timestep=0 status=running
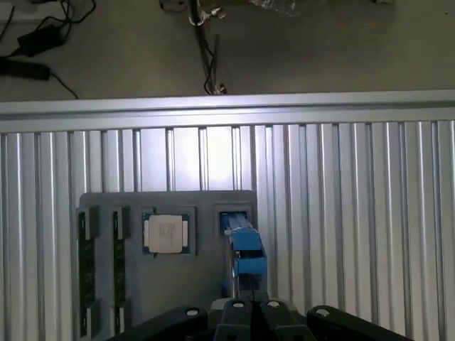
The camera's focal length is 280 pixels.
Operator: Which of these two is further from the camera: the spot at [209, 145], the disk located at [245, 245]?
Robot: The spot at [209, 145].
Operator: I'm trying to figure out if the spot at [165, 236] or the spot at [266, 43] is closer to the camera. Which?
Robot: The spot at [165, 236].
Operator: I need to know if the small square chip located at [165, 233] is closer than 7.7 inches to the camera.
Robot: No.
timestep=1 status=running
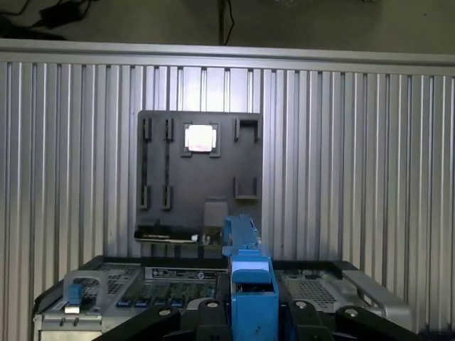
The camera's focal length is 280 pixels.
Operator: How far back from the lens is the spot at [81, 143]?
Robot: 18.1 inches.
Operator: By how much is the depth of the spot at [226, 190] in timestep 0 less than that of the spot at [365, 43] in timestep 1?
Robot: 39.7 inches.
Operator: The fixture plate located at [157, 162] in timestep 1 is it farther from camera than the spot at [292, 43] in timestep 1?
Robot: No.
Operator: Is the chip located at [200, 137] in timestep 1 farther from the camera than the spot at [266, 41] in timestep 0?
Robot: No.
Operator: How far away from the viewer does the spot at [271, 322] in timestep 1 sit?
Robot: 4.0 inches.
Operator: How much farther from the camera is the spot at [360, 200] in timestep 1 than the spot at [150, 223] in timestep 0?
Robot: 6.6 inches.
